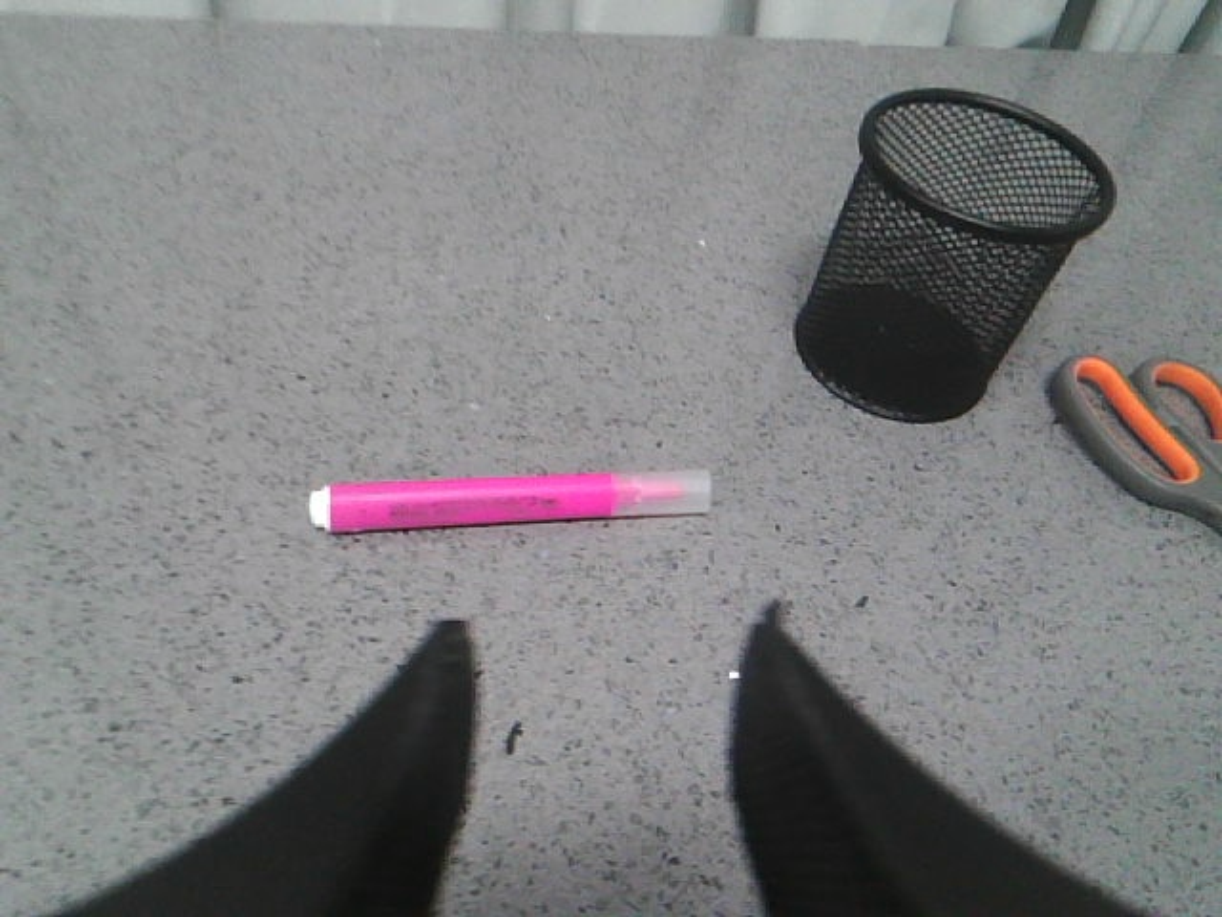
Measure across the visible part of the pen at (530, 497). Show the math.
Physical size ≈ 13.2 cm
Edge pixels: (309, 509), (708, 488)
Apparent size = √((708 − 309)² + (509 − 488)²) = 400 px
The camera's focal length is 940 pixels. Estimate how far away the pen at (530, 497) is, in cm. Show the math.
Depth = focal length × physical size ÷ apparent size = 940 × 13.2 ÷ 400 = 31.0 cm
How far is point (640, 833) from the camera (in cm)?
25.7
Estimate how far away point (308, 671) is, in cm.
27.5
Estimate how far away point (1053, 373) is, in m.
0.41
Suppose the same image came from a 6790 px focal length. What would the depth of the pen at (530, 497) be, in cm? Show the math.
Depth = focal length × physical size ÷ apparent size = 6790 × 13.2 ÷ 400 = 224.1 cm
